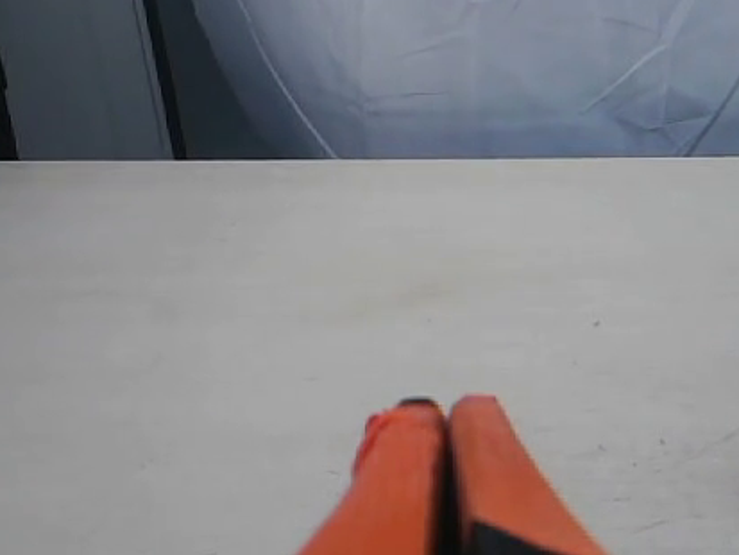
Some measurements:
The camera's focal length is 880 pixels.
What's the depth to point (507, 221) in inches?
=> I'd estimate 22.7in.
What's the depth to point (74, 333) in inches?
=> I'd estimate 19.4in.
What's the depth to point (670, 92) in inches?
=> I'd estimate 26.9in.
What's the depth to point (365, 407) in inches?
=> I'd estimate 16.7in.
What's the depth to point (688, 341) in inches?
=> I'd estimate 17.9in.
What's the depth to point (217, 226) in inches?
=> I'd estimate 23.2in.
how far away is point (217, 226) from point (365, 407)
Give it in inches.
=> About 8.5in.
